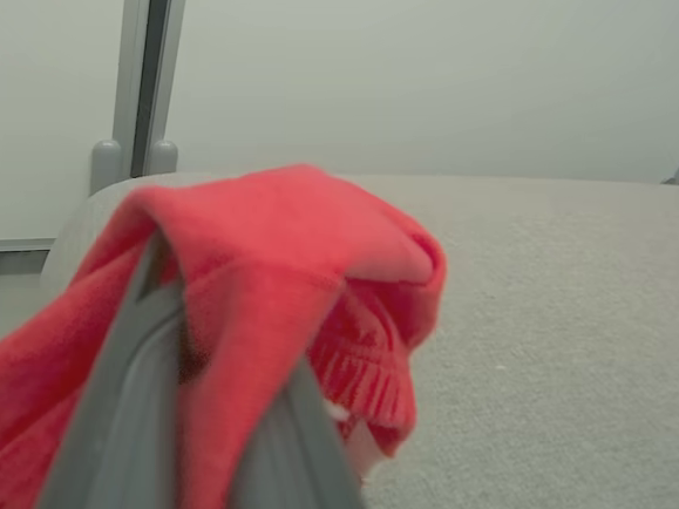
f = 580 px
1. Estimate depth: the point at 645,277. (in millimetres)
469 millimetres.
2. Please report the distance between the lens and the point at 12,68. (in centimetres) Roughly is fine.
61 centimetres.
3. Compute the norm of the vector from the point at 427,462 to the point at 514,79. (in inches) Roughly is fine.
32 inches.
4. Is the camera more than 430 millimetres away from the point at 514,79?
Yes.
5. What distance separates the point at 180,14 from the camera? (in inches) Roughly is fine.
26 inches.
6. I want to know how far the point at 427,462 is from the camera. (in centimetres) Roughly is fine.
28 centimetres.
